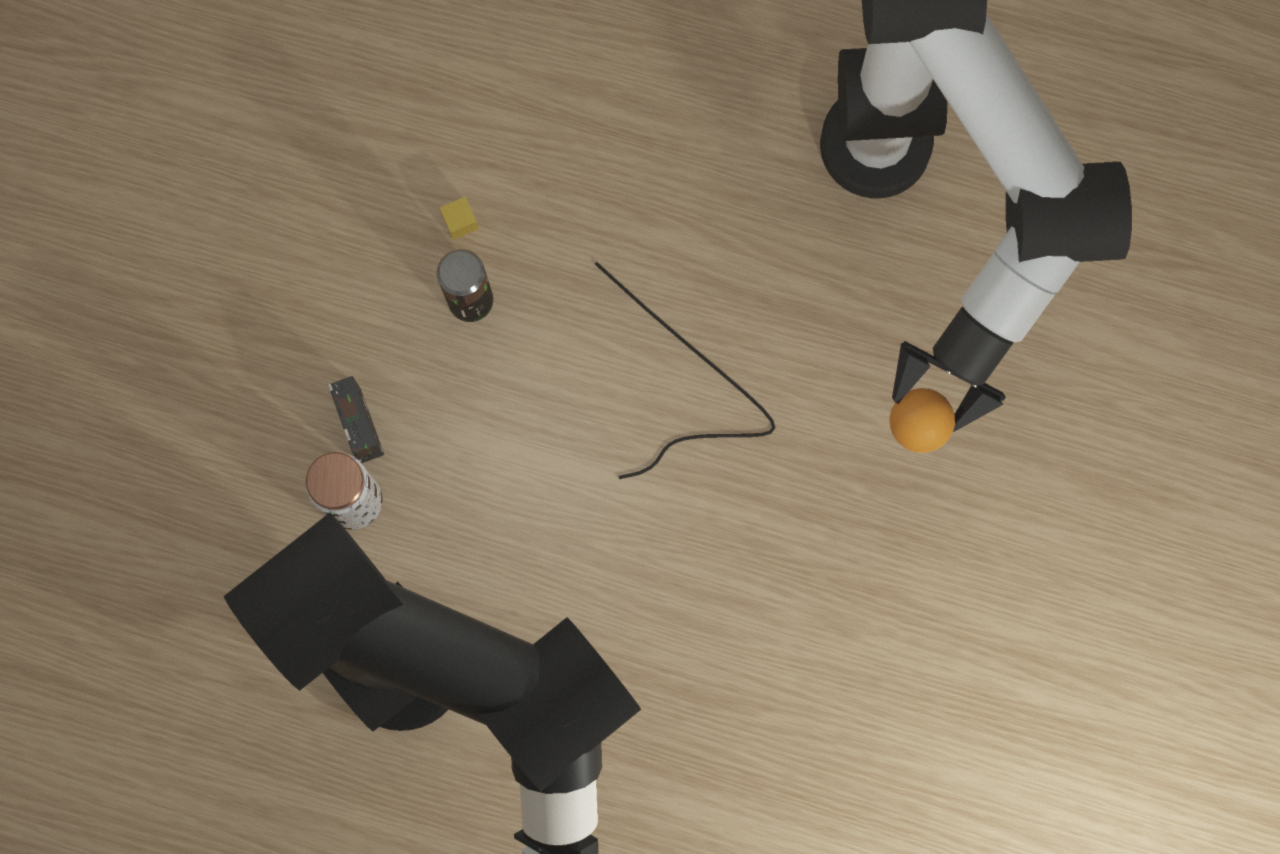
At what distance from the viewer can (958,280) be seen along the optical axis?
8.313 ft

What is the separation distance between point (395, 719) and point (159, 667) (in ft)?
0.918

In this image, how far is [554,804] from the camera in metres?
1.998

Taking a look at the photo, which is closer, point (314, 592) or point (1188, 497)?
point (314, 592)

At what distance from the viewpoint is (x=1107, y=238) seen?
2154 mm

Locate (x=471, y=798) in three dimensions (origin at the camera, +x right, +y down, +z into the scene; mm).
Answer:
(-187, 412, 2431)

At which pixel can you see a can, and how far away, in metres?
(465,285), 2.401 metres

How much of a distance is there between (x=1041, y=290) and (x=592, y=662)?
0.610 metres

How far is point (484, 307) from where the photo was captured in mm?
2491

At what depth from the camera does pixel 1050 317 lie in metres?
2.525

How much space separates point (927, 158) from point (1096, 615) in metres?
0.556

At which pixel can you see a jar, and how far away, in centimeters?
[344, 490], 234.6 centimeters

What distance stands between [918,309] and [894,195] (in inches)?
5.42

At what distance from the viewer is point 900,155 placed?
250.3 cm

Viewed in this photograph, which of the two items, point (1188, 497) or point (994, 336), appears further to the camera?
point (1188, 497)

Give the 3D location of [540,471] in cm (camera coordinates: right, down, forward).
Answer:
(-11.3, 5.1, 249.8)

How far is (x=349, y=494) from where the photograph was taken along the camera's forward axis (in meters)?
2.346

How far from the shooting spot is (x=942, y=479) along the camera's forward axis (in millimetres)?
2491
